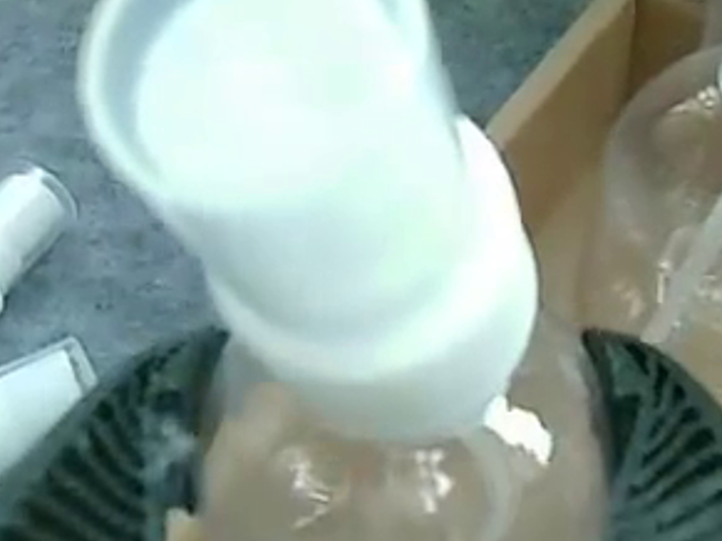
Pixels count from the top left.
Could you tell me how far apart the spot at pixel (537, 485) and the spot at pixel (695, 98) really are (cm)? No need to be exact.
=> Estimated: 6 cm.
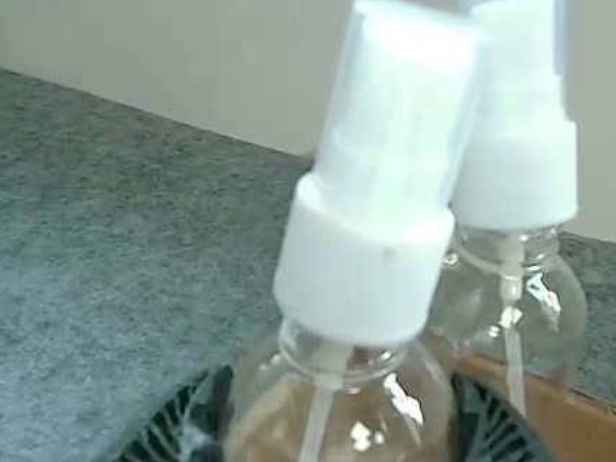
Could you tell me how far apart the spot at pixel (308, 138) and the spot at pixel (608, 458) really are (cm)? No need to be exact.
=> Estimated: 25 cm.
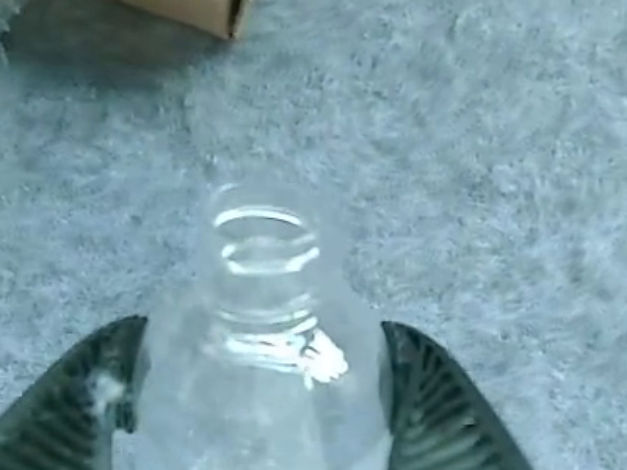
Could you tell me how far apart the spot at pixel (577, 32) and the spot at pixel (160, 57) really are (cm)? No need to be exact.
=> Estimated: 13 cm.
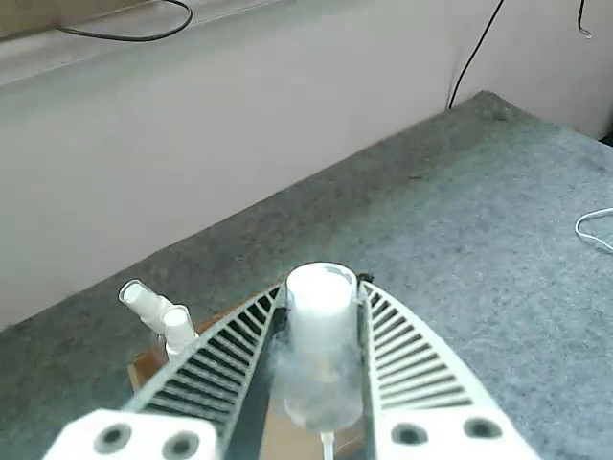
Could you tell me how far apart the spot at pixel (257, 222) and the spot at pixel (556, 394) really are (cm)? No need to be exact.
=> Estimated: 35 cm.
